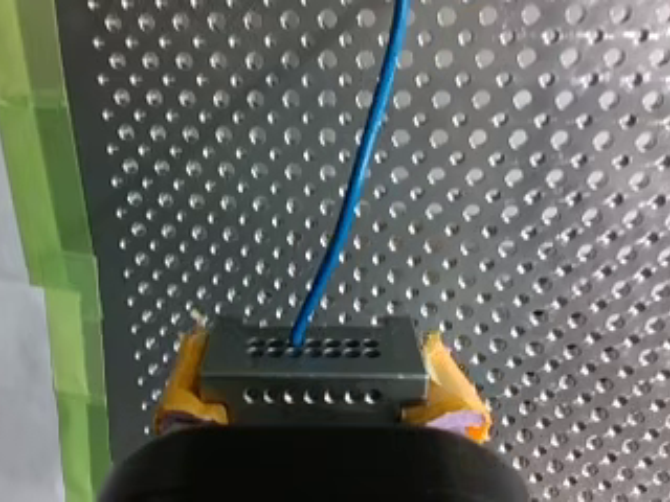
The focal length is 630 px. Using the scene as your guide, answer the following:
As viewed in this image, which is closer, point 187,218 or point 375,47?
point 375,47

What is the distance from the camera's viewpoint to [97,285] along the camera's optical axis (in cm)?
40.7

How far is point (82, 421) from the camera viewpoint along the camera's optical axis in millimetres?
449

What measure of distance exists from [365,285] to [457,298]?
5.4cm

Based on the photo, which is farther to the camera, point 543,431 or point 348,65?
point 543,431

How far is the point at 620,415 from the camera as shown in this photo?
14.76 inches

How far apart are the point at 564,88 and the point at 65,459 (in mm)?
420

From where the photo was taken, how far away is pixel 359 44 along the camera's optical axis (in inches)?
13.03

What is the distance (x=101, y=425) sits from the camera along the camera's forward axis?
0.447 m

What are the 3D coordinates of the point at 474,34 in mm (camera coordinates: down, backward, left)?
(-107, -321, -69)

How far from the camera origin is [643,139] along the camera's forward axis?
0.326 metres

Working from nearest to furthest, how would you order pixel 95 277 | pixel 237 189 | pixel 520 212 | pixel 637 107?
pixel 637 107, pixel 520 212, pixel 237 189, pixel 95 277

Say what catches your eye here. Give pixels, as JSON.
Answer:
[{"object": "blue cable", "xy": [361, 166]}, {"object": "connector", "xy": [315, 362]}]

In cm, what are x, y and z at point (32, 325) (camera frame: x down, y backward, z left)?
(5.2, -42.9, 21.0)

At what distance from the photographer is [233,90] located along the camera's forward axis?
13.75 inches

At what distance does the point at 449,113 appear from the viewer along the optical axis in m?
0.334

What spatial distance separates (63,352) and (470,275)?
28.0 cm

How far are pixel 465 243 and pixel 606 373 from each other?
0.110 meters
